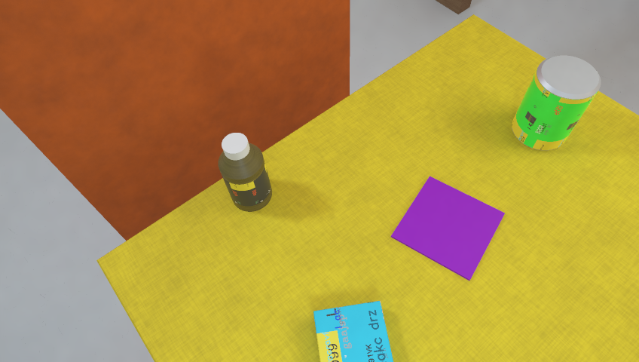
Operator: Identify the one closer to the camera: point column 291, row 37 or the can at column 554, row 102.
Robot: the can at column 554, row 102
Operator: Depth-wise, which is further back, point column 84, row 239 or the tile at column 448, row 227?
Robot: point column 84, row 239
Operator: What's the distance between point column 252, row 162 and the can at column 554, row 102?
Robot: approximately 37.2 centimeters
